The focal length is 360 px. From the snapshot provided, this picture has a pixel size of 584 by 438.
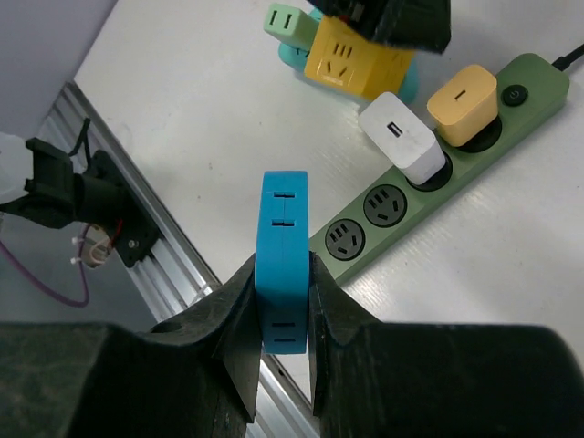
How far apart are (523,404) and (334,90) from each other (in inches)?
14.66

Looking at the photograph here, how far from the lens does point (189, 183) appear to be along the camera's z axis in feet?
1.497

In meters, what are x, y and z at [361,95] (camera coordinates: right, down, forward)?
(0.047, -0.091, 0.269)

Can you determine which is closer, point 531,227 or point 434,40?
point 434,40

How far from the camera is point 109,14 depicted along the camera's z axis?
0.614 m

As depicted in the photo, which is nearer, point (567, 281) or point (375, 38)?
point (375, 38)

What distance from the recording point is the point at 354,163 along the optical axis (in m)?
0.349

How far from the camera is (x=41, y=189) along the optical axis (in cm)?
37.8

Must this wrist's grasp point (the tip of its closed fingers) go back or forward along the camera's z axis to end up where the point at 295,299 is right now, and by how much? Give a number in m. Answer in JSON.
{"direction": "back", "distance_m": 0.054}

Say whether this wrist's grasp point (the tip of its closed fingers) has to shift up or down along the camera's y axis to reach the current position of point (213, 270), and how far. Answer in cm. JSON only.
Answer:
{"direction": "down", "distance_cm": 4.3}

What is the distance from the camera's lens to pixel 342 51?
27.1cm

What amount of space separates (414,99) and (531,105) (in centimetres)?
9.9

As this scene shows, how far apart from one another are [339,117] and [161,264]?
287mm

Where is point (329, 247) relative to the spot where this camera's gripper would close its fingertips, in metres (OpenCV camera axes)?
(0.032, 0.008, 0.168)

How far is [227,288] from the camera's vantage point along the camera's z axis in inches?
3.97

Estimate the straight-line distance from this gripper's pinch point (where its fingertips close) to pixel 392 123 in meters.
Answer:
0.145

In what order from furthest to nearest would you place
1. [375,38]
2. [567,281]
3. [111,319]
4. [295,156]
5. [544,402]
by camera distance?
[111,319] > [295,156] > [567,281] > [375,38] > [544,402]

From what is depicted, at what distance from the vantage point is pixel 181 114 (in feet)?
1.587

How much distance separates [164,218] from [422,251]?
32.3 centimetres

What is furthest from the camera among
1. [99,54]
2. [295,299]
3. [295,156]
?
[99,54]

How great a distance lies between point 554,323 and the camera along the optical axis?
0.837 feet

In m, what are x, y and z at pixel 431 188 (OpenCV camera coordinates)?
(0.103, -0.022, 0.279)

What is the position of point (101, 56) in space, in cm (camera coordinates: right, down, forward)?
(-33.7, -27.5, 60.6)

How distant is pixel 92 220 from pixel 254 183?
231mm

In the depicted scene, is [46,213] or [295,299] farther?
[46,213]

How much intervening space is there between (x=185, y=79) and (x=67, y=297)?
378 mm

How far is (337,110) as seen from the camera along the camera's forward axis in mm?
366
